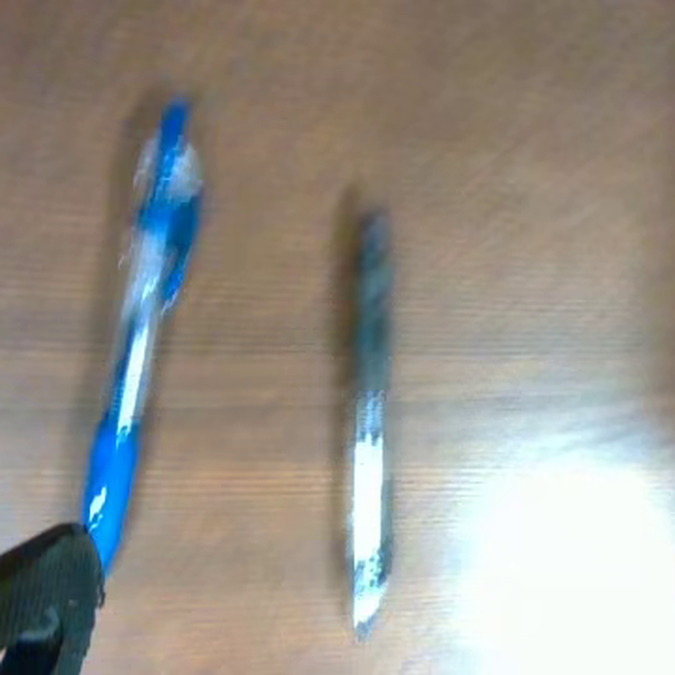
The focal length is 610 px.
Excluding the object nearer the right edge of the view, which one remains, the blue pen at 169,165 or the dark grey pen at 374,265?

the blue pen

Keeping the dark grey pen at 374,265 visible while masking the blue pen at 169,165, from which side of the image should a card slide in: left or right?

left

